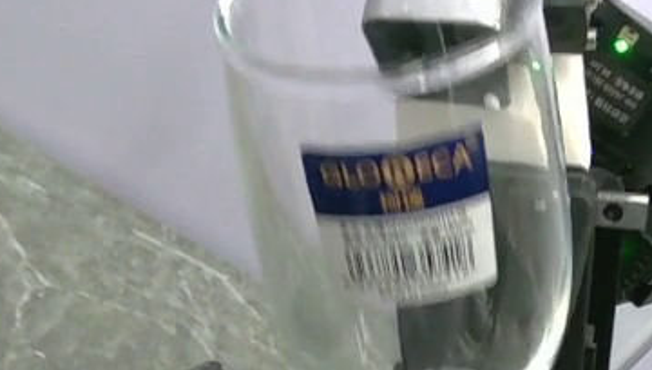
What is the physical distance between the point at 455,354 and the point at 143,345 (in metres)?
0.59

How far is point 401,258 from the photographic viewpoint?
0.11 metres

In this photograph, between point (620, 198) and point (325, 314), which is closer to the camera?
point (325, 314)

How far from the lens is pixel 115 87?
34.95 inches

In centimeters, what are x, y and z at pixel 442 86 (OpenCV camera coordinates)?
(1.5, -1.3, 10.3)

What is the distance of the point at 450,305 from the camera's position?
0.12 meters

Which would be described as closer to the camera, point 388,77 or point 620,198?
point 388,77

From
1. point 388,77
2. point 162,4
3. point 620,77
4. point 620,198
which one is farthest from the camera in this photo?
point 162,4

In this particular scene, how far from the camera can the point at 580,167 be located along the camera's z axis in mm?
226

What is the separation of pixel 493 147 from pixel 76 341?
601 millimetres

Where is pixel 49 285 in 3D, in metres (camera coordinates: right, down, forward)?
(-0.222, 0.086, 0.698)

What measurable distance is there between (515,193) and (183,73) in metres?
0.78

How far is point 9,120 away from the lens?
3.027 feet

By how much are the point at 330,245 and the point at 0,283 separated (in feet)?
2.03

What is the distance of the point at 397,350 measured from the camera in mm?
123

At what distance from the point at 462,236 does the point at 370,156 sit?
18 mm

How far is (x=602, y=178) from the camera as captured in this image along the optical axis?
238 millimetres

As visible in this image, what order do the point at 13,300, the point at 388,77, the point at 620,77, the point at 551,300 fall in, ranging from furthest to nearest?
1. the point at 13,300
2. the point at 620,77
3. the point at 551,300
4. the point at 388,77

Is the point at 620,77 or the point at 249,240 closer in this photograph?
the point at 620,77

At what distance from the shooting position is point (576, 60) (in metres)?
0.22

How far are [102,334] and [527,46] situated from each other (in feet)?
2.01

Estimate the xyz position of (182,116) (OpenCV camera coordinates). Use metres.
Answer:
(-0.143, -0.067, 0.880)

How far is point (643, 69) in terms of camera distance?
27.2 cm
